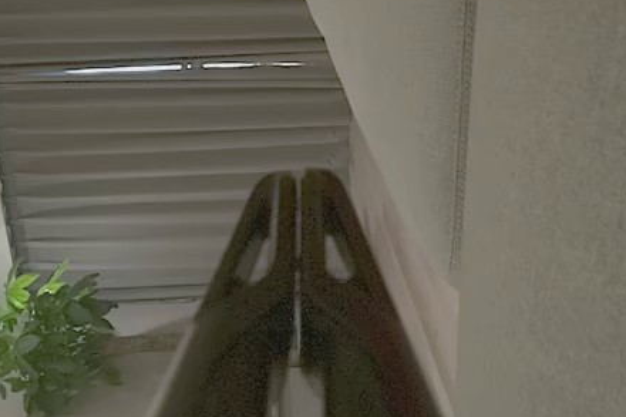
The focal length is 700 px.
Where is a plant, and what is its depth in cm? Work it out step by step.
Pixel: (46, 332)
Edge pixels: (6, 286), (86, 387)
Span in pixels = √((86 − 6)² + (387 − 286)²) = 129 px
True span ≈ 66.0 cm
Depth = focal length × true span / span in pixels = 700 × 66.0 / 129 = 358.1 cm
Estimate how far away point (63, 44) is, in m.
3.735
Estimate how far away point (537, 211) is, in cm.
28.6
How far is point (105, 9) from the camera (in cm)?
367.2
